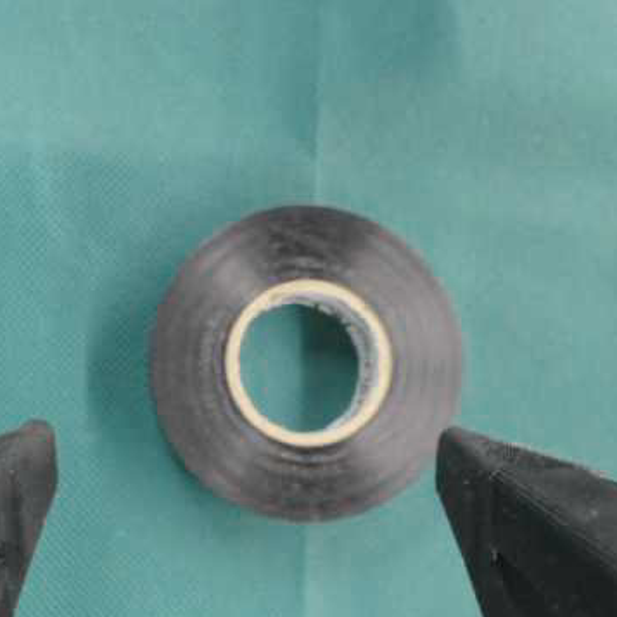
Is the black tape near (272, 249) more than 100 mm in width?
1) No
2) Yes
1) No
